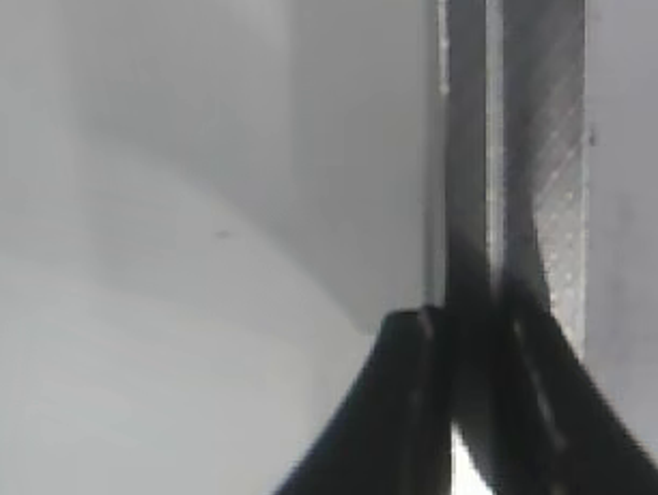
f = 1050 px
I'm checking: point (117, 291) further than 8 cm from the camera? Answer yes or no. Yes
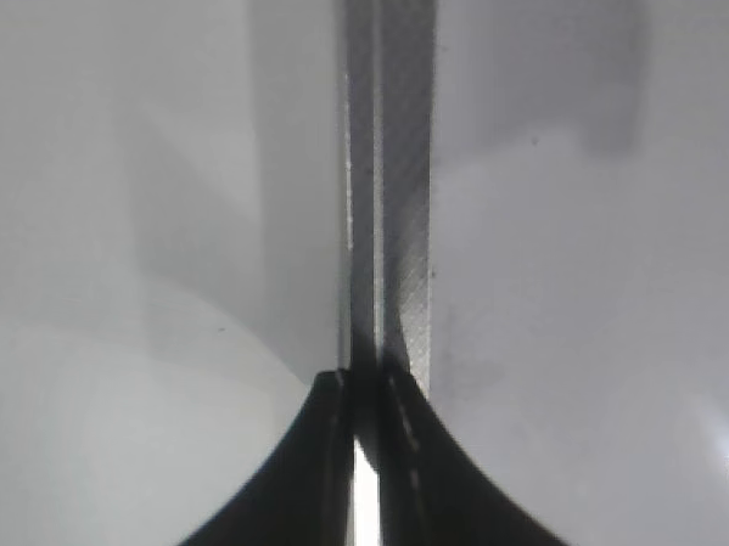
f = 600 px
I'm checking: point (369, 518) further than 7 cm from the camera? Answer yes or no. Yes
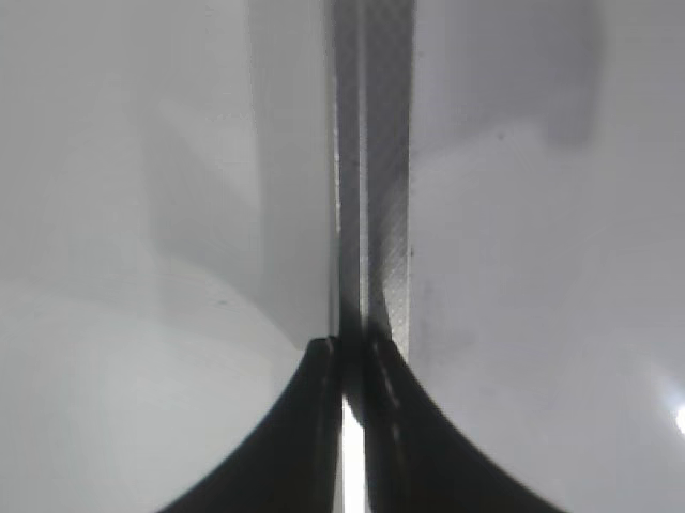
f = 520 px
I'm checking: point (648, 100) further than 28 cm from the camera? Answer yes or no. No
